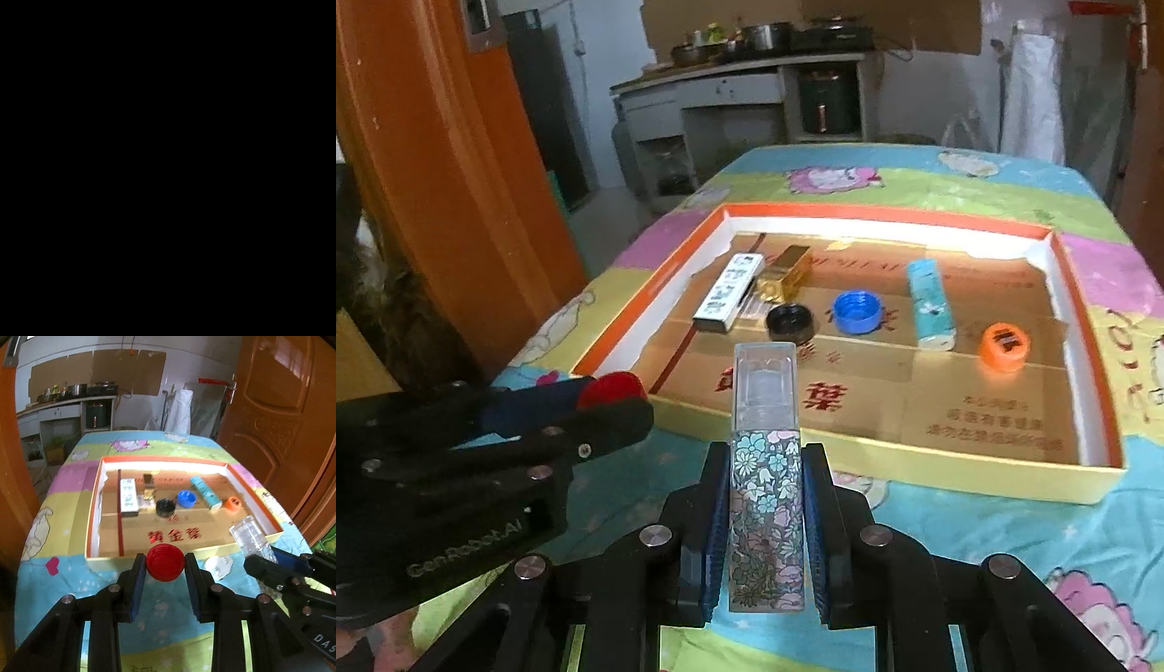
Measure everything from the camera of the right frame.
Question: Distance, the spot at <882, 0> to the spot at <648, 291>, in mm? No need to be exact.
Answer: 2050 millimeters

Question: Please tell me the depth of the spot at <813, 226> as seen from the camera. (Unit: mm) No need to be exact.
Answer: 359 millimeters

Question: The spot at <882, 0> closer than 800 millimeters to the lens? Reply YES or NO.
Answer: NO

